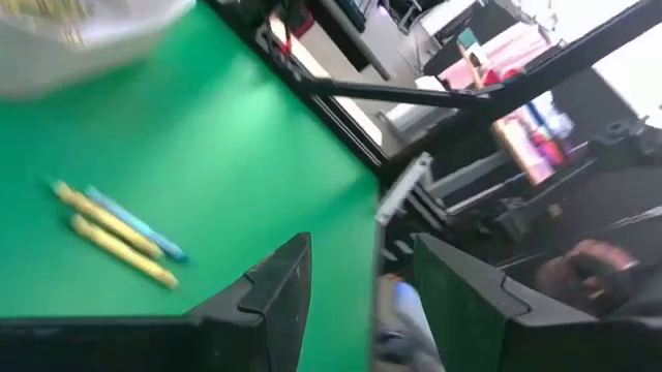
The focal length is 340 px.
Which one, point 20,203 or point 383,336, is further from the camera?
point 383,336

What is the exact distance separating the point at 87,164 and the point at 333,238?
0.919 ft

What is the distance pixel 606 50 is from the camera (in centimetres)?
45.0

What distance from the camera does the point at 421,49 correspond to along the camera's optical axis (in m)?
5.17

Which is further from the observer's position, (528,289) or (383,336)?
(383,336)

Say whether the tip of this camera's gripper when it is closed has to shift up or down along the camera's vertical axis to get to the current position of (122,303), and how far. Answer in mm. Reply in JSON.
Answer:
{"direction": "down", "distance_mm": 59}

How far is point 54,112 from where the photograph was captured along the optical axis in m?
0.25

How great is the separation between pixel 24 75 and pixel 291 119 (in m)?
0.32

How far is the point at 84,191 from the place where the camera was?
0.796ft

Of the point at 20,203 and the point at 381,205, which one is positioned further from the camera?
the point at 381,205

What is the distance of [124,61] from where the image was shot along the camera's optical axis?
1.070 ft

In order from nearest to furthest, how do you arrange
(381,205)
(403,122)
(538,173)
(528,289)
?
(528,289)
(381,205)
(538,173)
(403,122)

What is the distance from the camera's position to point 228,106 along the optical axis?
411 mm

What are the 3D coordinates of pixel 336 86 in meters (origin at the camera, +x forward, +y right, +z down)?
(0.548, 0.004, -0.168)

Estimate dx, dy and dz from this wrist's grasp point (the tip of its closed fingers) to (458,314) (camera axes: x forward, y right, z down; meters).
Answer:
(-0.034, 0.018, 0.010)

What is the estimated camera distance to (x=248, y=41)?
0.51 m

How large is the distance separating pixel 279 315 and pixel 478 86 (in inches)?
106.24

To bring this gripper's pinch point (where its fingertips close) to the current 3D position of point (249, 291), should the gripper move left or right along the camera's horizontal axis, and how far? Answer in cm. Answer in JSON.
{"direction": "left", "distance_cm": 2.7}

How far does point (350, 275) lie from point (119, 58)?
34.5 centimetres

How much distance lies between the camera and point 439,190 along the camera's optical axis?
2.37 meters

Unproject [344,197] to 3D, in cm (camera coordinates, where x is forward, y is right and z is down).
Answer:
(51.6, 1.7, 1.3)

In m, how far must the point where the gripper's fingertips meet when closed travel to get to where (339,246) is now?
0.34

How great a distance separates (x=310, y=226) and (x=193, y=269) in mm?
167

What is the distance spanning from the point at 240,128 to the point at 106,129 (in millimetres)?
154

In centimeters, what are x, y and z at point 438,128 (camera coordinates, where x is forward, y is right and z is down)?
(57.4, 17.9, -10.4)

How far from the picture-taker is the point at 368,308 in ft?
1.40

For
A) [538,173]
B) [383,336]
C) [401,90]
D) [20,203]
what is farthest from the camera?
[538,173]
